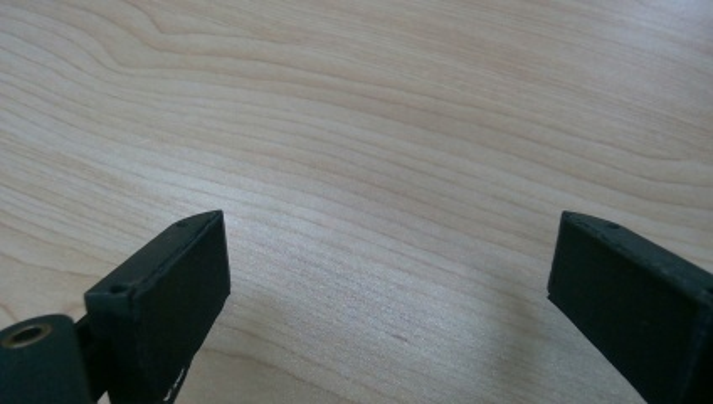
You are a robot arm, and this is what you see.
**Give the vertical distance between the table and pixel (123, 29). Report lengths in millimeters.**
0 millimetres

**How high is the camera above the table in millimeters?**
114 millimetres

